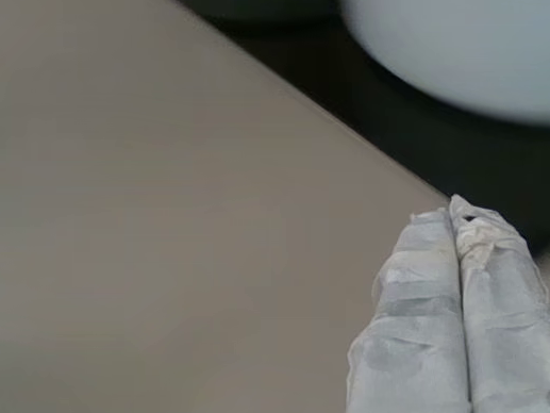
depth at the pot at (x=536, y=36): 39cm
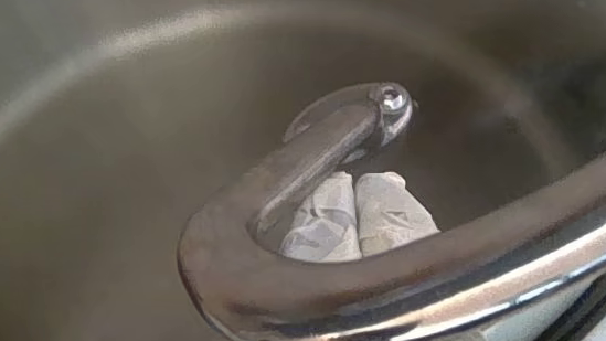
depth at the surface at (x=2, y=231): 33cm
